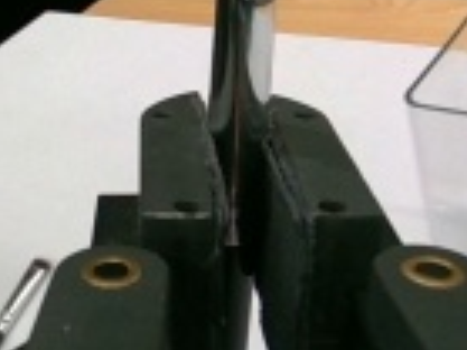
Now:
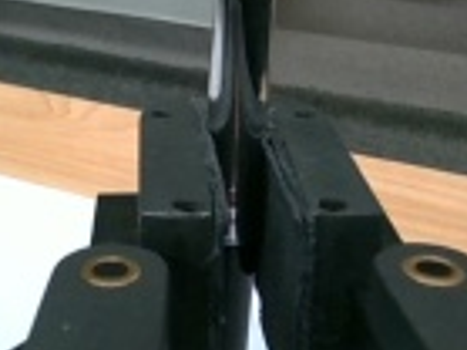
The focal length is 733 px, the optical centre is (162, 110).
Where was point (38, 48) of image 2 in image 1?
hidden
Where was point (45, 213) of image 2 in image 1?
[388, 59]
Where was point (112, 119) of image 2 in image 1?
[433, 4]
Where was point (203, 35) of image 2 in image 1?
out of view
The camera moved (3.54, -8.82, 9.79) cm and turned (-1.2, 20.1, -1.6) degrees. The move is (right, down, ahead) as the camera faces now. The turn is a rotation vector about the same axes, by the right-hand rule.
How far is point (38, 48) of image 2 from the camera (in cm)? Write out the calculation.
Match in image 1: hidden, so can't triangulate
Depth by eye ≈ 164.7 cm
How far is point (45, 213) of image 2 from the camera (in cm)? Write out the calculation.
Match in image 1: (388, 59)
Lens distortion: small
Without the rotation = (388, 59) rotated by (1.2, -20.1, 1.6) degrees = (126, 48)
Disparity in y = 48 − 213 = -165 px
Pixels from centre = 48 − 110 = -62 px
Depth = (focal length × move down − pixels from centre × move ahead) / disparity = (733 × (-8.82) − (-62) × 9.79) / (-165) = (-6465.06 − (-606.98)) / (-165) = -5858.08 / (-165) = 35.5 cm
